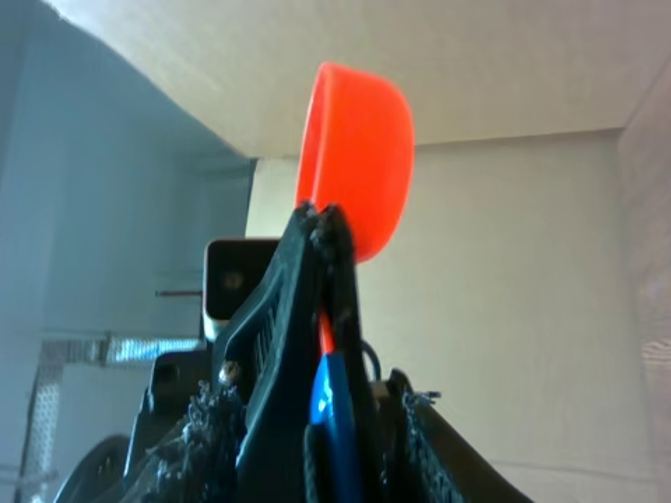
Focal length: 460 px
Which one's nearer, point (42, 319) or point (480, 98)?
point (480, 98)
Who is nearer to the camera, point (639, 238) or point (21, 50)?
point (639, 238)
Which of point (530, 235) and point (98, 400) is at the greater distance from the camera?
point (98, 400)
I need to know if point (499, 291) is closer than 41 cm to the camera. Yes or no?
no
